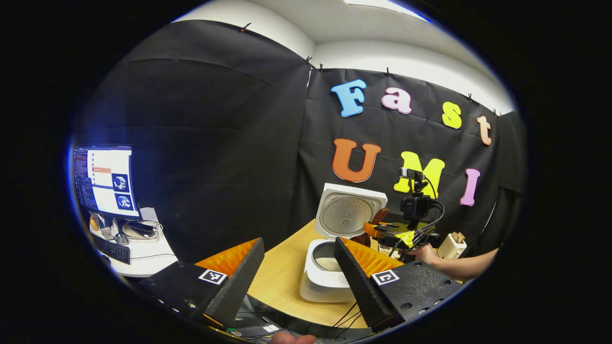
- point (x=287, y=112) camera depth: 93 centimetres
- farther from lens, point (x=342, y=141) or point (x=345, y=233): point (x=342, y=141)
- closer to camera (point (x=379, y=172) vs point (x=277, y=231)): point (x=379, y=172)
- range to point (x=364, y=208): 47 centimetres
- measured depth of point (x=297, y=217): 111 centimetres
- range point (x=364, y=208) to point (x=277, y=231): 78 centimetres
